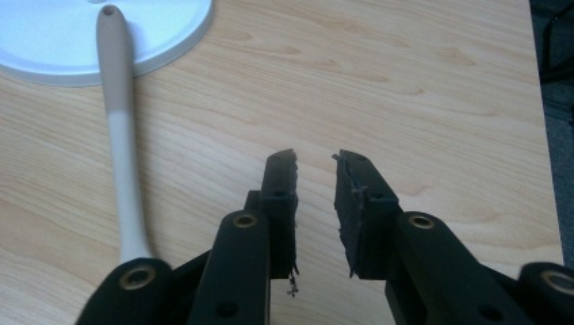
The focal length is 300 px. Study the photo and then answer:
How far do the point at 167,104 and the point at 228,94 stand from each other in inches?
1.91

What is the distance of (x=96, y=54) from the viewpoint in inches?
9.49

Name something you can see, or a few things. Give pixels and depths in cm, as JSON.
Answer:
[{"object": "handle", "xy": [121, 148], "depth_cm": 18.5}]

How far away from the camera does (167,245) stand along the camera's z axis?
0.177 metres

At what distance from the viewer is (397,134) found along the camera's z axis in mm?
236

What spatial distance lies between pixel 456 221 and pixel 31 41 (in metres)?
0.360

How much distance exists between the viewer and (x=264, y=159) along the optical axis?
21.4 centimetres

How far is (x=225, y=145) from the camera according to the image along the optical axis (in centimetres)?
21.7

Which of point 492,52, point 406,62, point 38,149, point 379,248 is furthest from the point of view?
point 492,52

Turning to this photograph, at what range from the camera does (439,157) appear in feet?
0.750

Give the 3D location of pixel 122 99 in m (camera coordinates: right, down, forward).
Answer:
(-0.113, -0.043, 0.201)

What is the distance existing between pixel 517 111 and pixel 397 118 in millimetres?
117

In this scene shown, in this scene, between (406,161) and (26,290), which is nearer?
(26,290)

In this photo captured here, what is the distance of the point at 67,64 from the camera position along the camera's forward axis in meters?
0.231

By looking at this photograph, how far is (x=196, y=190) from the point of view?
19.7cm

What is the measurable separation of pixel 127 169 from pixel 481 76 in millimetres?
315

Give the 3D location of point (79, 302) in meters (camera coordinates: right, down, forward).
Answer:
(-0.112, 0.076, 0.158)

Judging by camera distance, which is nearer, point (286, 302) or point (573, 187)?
point (286, 302)
